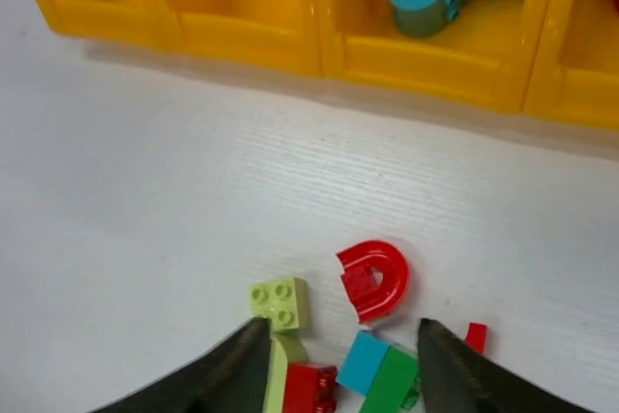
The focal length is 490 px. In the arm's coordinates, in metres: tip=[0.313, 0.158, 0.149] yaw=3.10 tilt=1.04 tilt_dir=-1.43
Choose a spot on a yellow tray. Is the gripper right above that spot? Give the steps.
Yellow tray: at (588, 85)
Spot straight below the gripper: (419, 333)
Error right in the picture ≈ 0.093 m
Error up in the picture ≈ 0.120 m
Picture right, in the arm's axes = (cos(yaw), sin(yaw)) = (cos(3.10), sin(3.10)) = (-0.999, 0.042)
Picture up, in the arm's axes = (-sin(yaw), cos(yaw)) = (-0.042, -0.999)
Move = error right × picture right + error up × picture up = 0.093 × (-0.999, 0.042) + 0.120 × (-0.042, -0.999) = (-0.098, -0.116) m
New position = tip + move = (0.313, 0.158) + (-0.098, -0.116) = (0.215, 0.042) m
Distance to move = √((-0.098)² + (-0.116)²) = 0.152 m
Lined up (within 0.02 m)? 0.152 ≥ 0.02, so no
